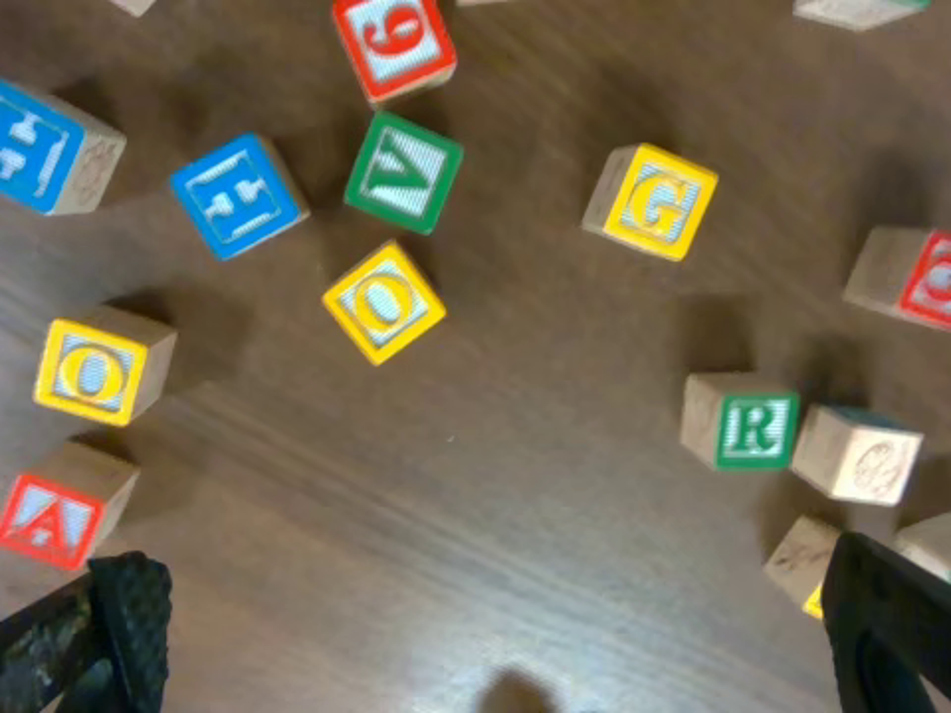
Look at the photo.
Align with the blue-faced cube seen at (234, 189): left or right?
left
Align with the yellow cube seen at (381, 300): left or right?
left
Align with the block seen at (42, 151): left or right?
left
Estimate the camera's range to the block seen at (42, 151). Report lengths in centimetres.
roughly 19 centimeters
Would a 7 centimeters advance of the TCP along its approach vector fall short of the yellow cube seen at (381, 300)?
yes
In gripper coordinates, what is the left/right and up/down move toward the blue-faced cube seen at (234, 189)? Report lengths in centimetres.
left: 8 centimeters and up: 3 centimeters
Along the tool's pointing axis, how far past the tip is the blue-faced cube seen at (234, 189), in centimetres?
roughly 13 centimeters
